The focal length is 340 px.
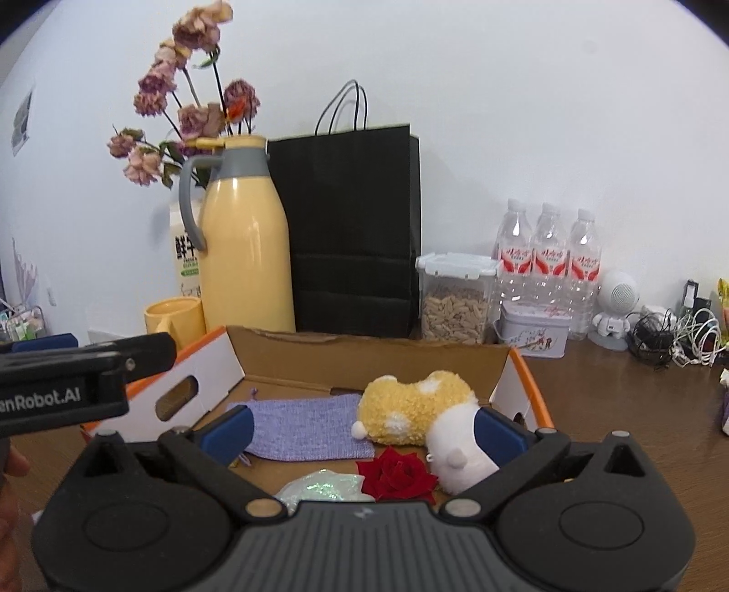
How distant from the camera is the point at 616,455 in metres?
0.070

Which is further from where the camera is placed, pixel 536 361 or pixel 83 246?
pixel 83 246

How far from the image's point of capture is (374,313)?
53.3 centimetres

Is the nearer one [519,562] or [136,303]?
[519,562]

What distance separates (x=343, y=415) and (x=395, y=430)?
0.234ft

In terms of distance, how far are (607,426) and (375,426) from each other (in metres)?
0.259

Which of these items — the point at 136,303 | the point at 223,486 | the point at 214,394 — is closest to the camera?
the point at 223,486

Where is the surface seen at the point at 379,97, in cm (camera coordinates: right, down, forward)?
(2.7, -42.3, 51.4)

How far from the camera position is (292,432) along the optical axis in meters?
0.300

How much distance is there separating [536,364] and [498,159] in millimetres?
349

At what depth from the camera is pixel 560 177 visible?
47.7cm

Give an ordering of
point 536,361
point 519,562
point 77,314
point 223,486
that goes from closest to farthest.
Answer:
point 519,562
point 223,486
point 536,361
point 77,314

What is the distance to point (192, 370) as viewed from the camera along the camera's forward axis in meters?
0.315

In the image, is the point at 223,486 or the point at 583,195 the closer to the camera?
the point at 223,486

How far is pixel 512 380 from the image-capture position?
0.297m

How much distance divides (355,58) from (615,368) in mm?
705

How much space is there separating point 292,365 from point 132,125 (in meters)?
0.899

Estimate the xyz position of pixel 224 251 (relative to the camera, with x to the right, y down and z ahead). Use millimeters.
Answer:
(-184, -102, 411)

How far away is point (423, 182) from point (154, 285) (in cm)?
75.5

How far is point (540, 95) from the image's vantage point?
16.95 inches

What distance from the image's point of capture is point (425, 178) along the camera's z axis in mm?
550

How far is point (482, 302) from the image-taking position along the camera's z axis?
0.459 meters

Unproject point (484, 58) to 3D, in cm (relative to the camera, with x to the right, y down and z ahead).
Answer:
(21.2, -48.3, 43.2)
